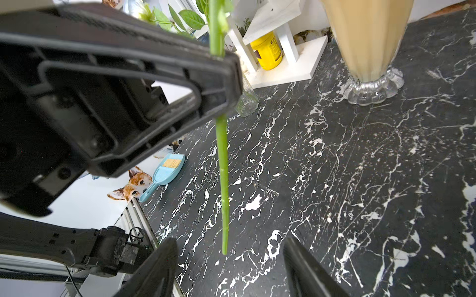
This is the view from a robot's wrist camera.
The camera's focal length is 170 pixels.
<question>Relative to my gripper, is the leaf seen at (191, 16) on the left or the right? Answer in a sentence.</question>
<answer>Relative to the end effector, the leaf seen at (191, 16) falls on the left.</answer>
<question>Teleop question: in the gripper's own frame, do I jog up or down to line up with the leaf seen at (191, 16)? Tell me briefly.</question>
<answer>Go up.</answer>
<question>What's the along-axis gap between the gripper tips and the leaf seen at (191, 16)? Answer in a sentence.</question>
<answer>Moving straight along its axis, the tool tip reaches the level of the leaf seen at (191, 16) after 36.4 cm.</answer>
